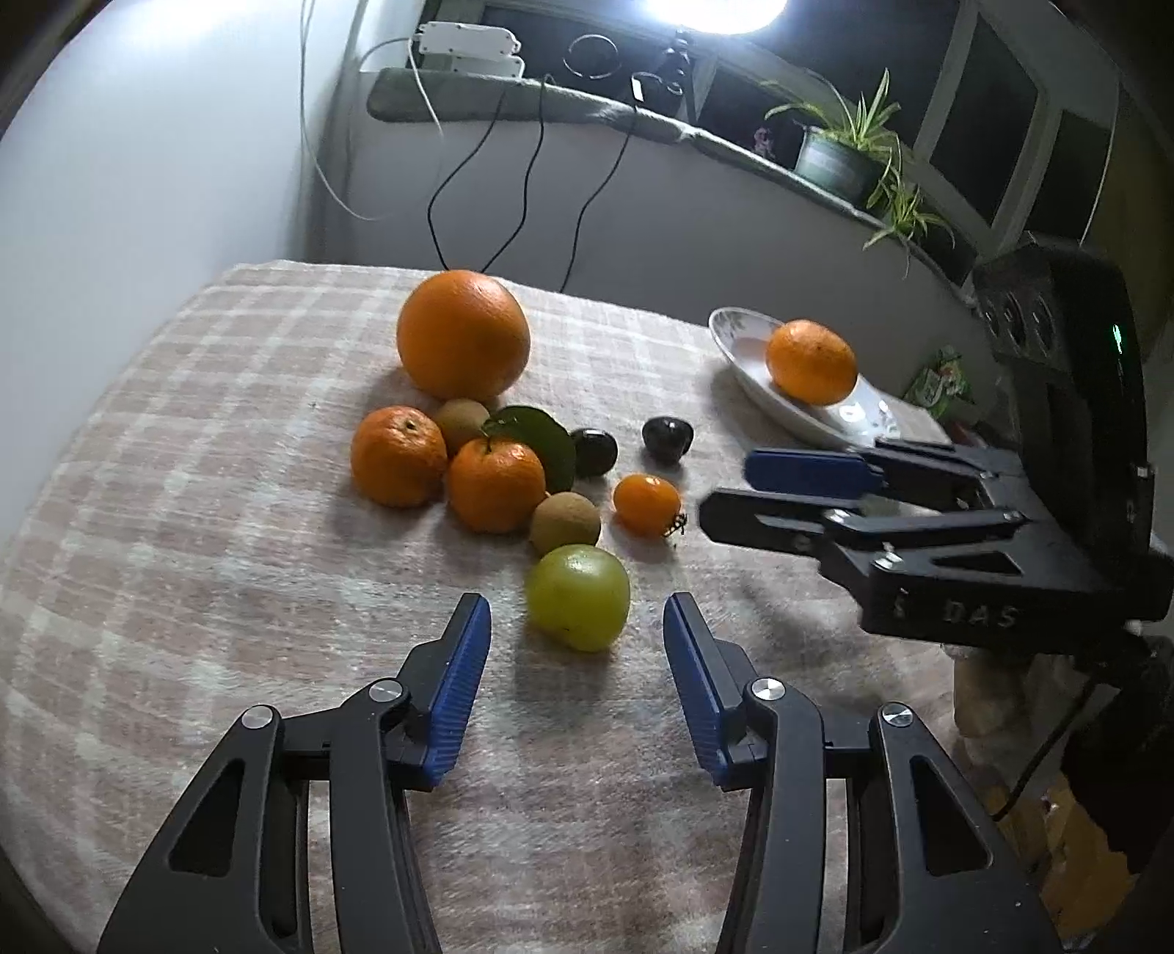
If objects in the photo were listed from top to bottom, which of the potted plant or the big orange at column 462, row 335 would come earlier?

the potted plant

If a vertical crop line were drawn between the potted plant and the big orange at column 462, row 335, which side, right or left, should you keep to retain the big orange at column 462, row 335?

left

Dragging both straight at the camera, does the small orange tomato at column 646, row 503 reach it before the potted plant?

yes

Suppose the image is rotated 180 degrees. Which of the small orange tomato at column 646, row 503 or the potted plant would end up nearer the top edge?

the small orange tomato

When swapping the potted plant and the big orange at column 462, row 335, which object travels toward the right of the frame: the potted plant or the big orange at column 462, row 335?

the big orange

